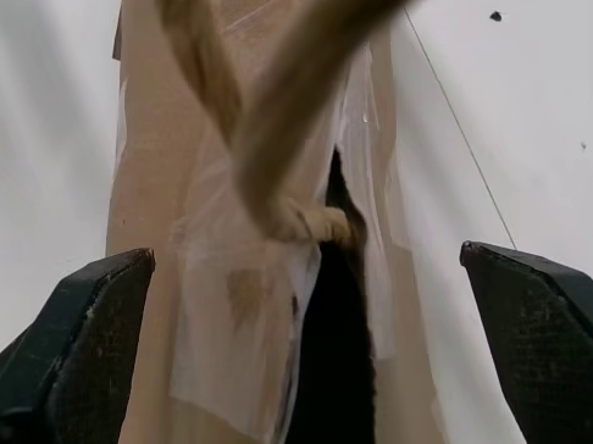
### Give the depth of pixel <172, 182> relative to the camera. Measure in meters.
0.122

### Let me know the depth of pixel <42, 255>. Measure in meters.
0.170

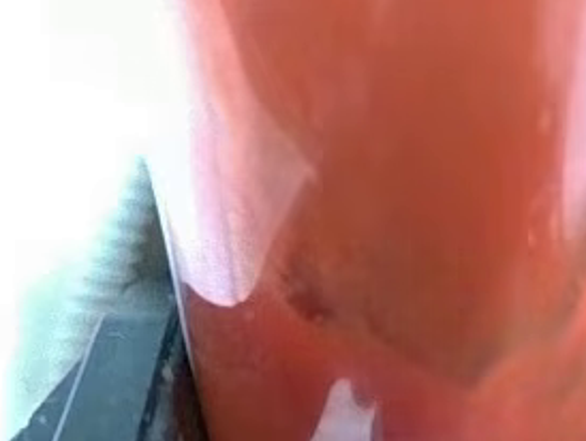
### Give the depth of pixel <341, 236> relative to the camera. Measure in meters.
0.057

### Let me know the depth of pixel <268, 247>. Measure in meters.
0.060

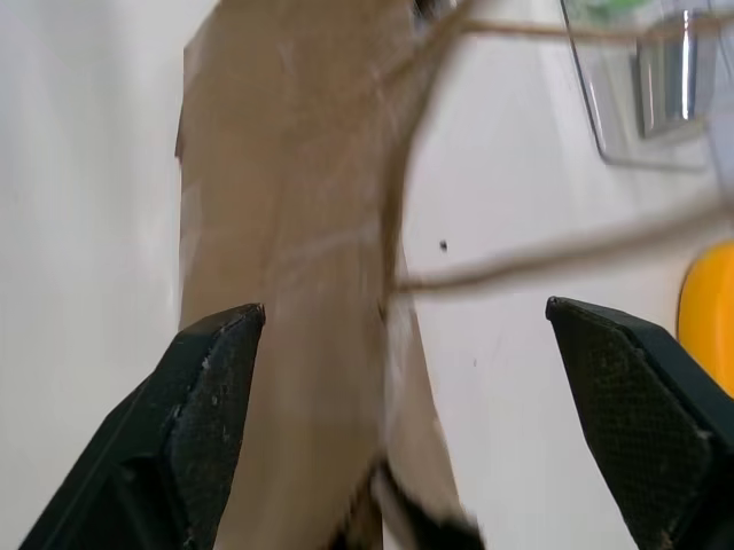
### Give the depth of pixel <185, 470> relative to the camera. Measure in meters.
0.063

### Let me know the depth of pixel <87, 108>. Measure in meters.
0.196

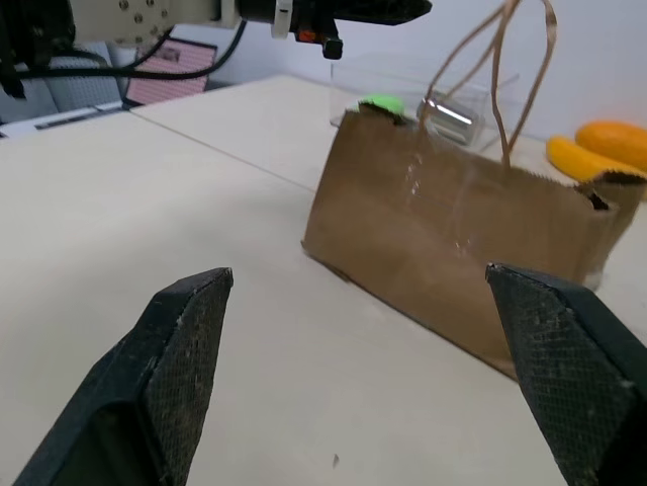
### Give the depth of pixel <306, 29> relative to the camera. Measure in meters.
0.274

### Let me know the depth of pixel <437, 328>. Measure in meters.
0.288

